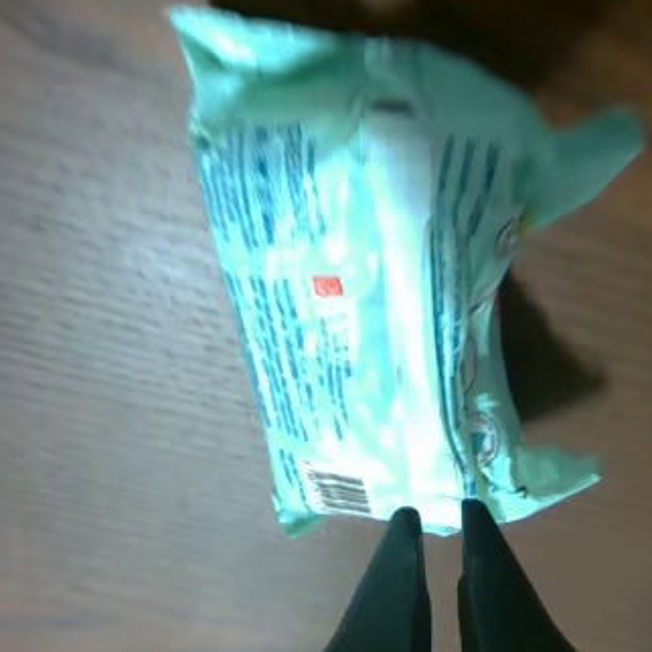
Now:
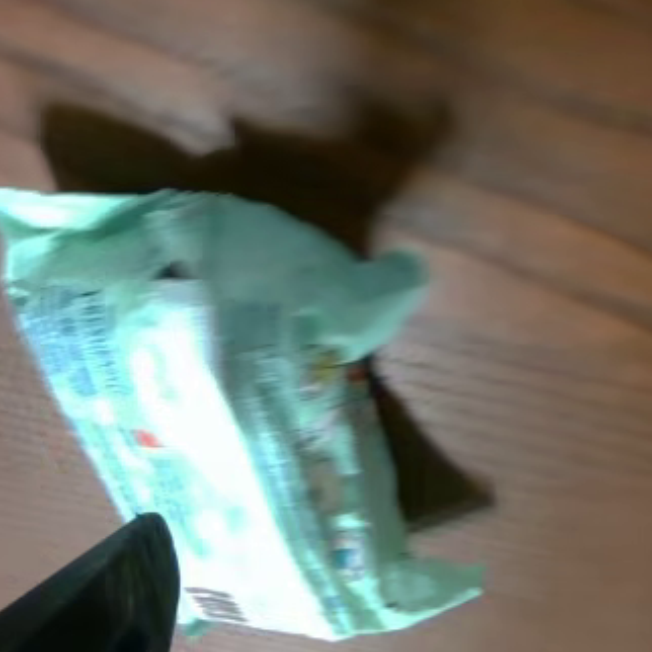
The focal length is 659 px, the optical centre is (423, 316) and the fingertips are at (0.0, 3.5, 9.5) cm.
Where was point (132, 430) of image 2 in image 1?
[312, 278]
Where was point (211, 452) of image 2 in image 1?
[393, 304]
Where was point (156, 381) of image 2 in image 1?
[353, 222]
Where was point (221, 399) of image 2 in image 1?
[420, 245]
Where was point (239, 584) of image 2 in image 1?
[373, 467]
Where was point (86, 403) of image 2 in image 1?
[255, 257]
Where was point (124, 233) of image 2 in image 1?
[318, 75]
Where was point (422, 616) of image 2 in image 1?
[545, 503]
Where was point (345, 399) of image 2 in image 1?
[508, 268]
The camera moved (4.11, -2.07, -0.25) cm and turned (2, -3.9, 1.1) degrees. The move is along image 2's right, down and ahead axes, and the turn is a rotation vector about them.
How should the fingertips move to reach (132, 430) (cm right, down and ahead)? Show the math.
In image 1: (312, 278)
Lens distortion: small
Corrected for the turn = (312, 278) rotated by (-2, 3.9, -1.1) degrees = (357, 303)
Parallax in x = 357 - 132 = 225 px
Pixels from centre = 357 - 423 = -66 px
Depth = (focal length * move right - pixels from centre * move ahead) / parallax = (659 * 4.11 - (-66) * (-0.25)) / 225 = (2708.49 - 16.5) / 225 = 2691.99 / 225 = 12.0 cm
Right of the camera = (x - centre x) * depth / focal length = (132 - 423) * 12.0 / 659 = -5.3 cm
Down from the camera = (y - centre y) * depth / focal length = (430 - 316) * 12.0 / 659 = 2.1 cm
From the fingertips = (right, down, depth) - fingertips = (-5.3, 2.1, 12.0) - (0.0, 3.5, 9.5) = (-5.3, -1.4, 2.5) cm
If I closed now, would that point be between the fingertips? no
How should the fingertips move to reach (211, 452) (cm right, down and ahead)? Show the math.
In image 1: (393, 304)
Lens distortion: small
Corrected for the turn = (393, 304) rotated by (-2, 3.9, -1.1) degrees = (438, 327)
Parallax in x = 438 - 211 = 227 px
Pixels from centre = 438 - 423 = 15 px
Depth = (focal length * move right - pixels from centre * move ahead) / parallax = (659 * 4.11 - 15 * (-0.25)) / 227 = (2708.49 - (-3.75)) / 227 = 2712.24 / 227 = 11.9 cm
Right of the camera = (x - centre x) * depth / focal length = (211 - 423) * 11.9 / 659 = -3.8 cm
Down from the camera = (y - centre y) * depth / focal length = (452 - 316) * 11.9 / 659 = 2.5 cm
From the fingertips = (right, down, depth) - fingertips = (-3.8, 2.5, 11.9) - (0.0, 3.5, 9.5) = (-3.8, -1.0, 2.4) cm
If I closed now, would that point be between the fingertips? no
